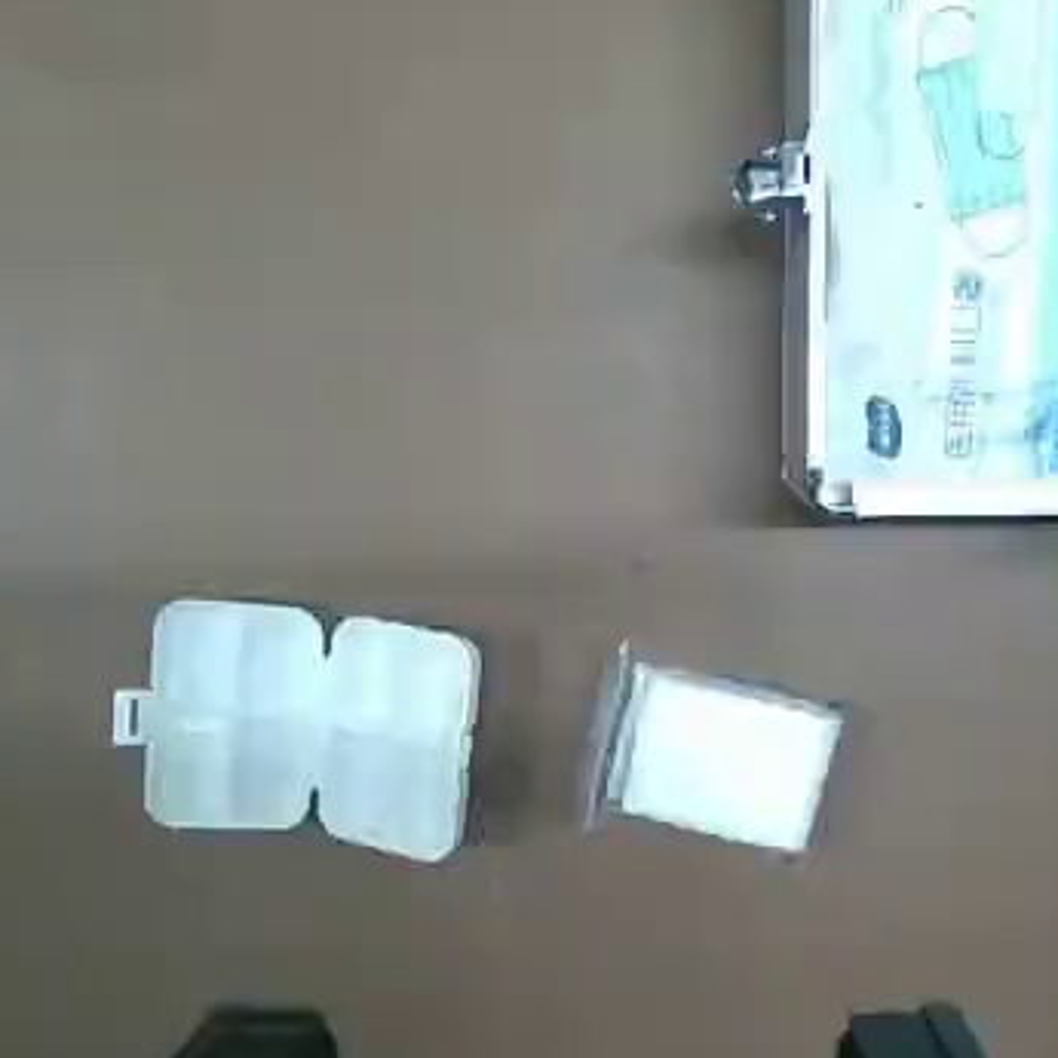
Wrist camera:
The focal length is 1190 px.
**What's the span of the lid at (259, 725) along its longest direction?**
0.166 meters.

**To grasp the lid at (259, 725), what opening width is needed?**
0.104 meters.

